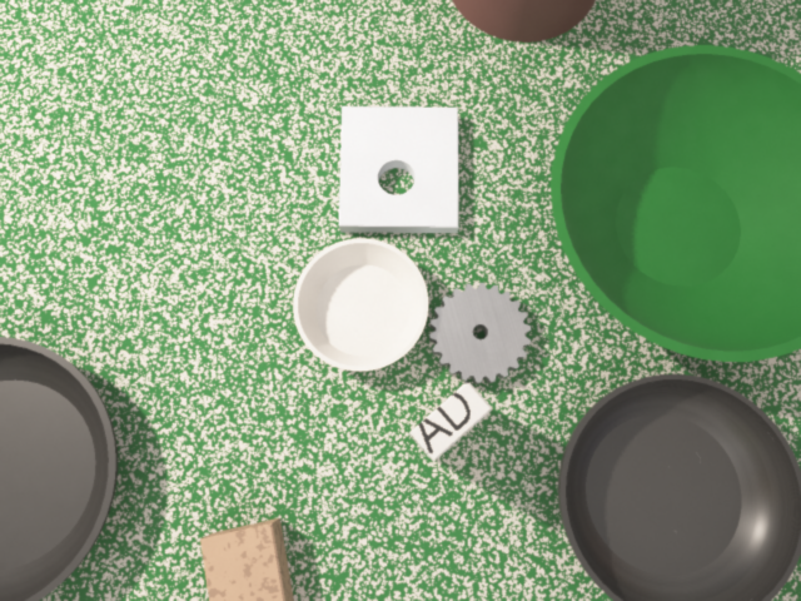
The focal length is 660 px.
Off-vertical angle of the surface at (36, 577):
43°
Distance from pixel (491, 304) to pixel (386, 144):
96 mm
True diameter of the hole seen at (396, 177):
19 mm
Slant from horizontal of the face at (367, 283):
0°
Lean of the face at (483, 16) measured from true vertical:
0°
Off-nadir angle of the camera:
12°
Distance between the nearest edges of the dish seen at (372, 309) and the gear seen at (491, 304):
5 mm
